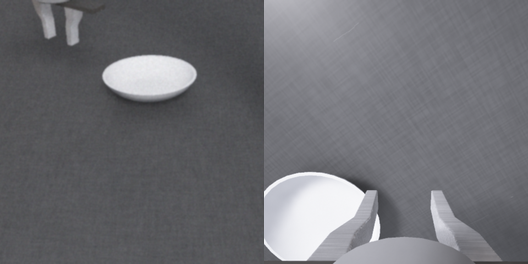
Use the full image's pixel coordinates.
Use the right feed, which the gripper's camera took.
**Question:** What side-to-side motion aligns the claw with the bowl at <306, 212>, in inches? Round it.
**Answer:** 4in to the left

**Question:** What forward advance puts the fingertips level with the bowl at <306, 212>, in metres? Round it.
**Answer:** 0.07m

